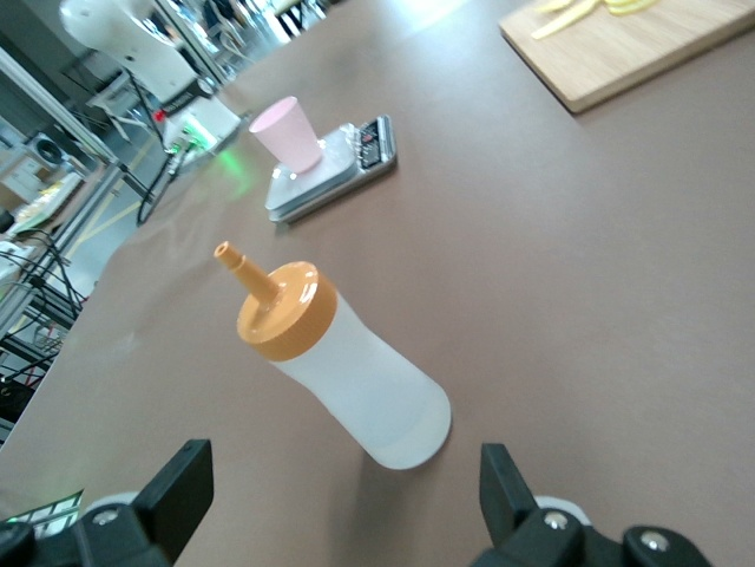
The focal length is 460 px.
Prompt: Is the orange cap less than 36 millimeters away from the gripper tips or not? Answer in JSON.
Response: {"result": false}

